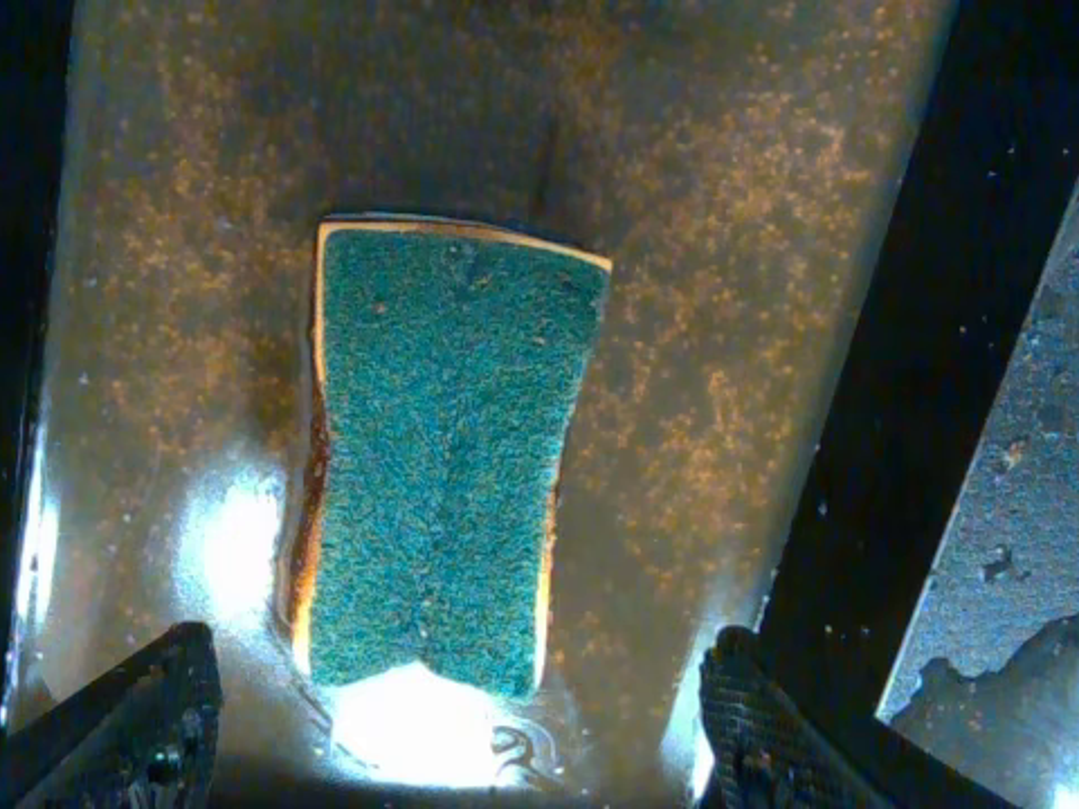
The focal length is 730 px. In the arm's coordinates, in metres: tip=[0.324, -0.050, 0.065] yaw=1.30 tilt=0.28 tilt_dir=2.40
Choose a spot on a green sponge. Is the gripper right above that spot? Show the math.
Green sponge: at (455, 450)
Spot straight below the gripper: (427, 540)
Error right in the image ≈ 0.005 m
Error up in the image ≈ 0.017 m
Image right, in the arm's axes = (cos(yaw), sin(yaw)) = (cos(1.30), sin(1.30)) = (0.267, 0.964)
Image up, in the arm's axes = (-sin(yaw), cos(yaw)) = (-0.964, 0.267)
Move = error right × image right + error up × image up = 0.005 × (0.267, 0.964) + 0.017 × (-0.964, 0.267) = (-0.015, 0.009) m
Goal = tip + move = (0.324, -0.050) + (-0.015, 0.009) = (0.309, -0.041) m
Distance to move = √((-0.015)² + 0.009²) = 0.017 m
Lined up (within 0.02 m)? 0.017 < 0.02, so yes
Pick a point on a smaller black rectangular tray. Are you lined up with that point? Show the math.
Smaller black rectangular tray: at (142, 268)
Spot straight below the gripper: (427, 540)
Error right in the image ≈ -0.056 m
Error up in the image ≈ 0.049 m
Image right, in the arm's axes = (cos(yaw), sin(yaw)) = (cos(1.30), sin(1.30)) = (0.267, 0.964)
Image up, in the arm's axes = (-sin(yaw), cos(yaw)) = (-0.964, 0.267)
Move = error right × image right + error up × image up = -0.056 × (0.267, 0.964) + 0.049 × (-0.964, 0.267) = (-0.062, -0.041) m
Goal = tip + move = (0.324, -0.050) + (-0.062, -0.041) = (0.262, -0.091) m
Distance to move = √((-0.062)² + (-0.041)²) = 0.074 m
Lined up (within 0.02 m)? 0.074 ≥ 0.02, so no
